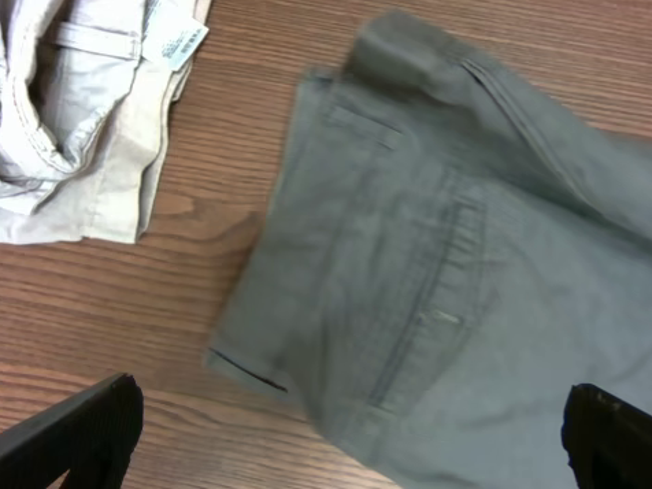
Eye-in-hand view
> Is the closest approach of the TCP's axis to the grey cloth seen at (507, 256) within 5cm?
nope
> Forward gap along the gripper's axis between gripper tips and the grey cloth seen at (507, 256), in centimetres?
17.8
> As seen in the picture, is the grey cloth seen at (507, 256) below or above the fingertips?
above
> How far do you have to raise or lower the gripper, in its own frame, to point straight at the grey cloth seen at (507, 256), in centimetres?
5.9 down
